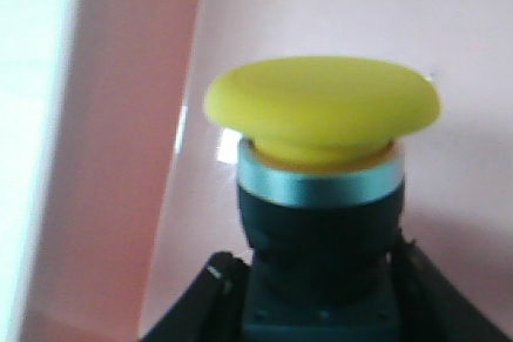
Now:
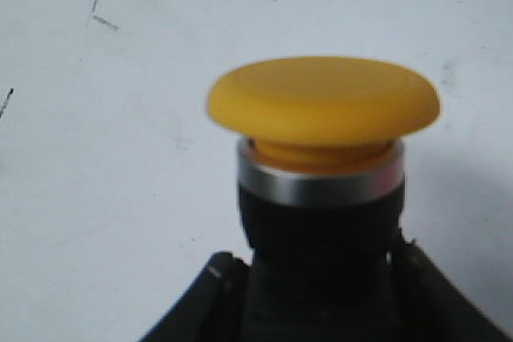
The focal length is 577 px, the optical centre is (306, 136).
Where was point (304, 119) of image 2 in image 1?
moved
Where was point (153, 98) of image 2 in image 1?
out of view
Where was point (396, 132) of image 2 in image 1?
moved
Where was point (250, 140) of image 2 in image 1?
moved
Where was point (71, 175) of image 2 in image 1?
out of view
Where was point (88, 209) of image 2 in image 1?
out of view
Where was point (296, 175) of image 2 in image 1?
moved
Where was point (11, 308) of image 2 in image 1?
out of view
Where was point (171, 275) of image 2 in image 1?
out of view
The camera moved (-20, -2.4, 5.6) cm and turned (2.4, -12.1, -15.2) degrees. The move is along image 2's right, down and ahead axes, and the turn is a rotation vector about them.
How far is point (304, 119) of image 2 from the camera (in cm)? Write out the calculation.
Match in image 1: it moved, so can't triangulate
Estimated depth: about 8.6 cm
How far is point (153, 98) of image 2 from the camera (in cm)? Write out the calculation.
Match in image 1: out of view, so can't triangulate
Estimated depth: about 29.5 cm
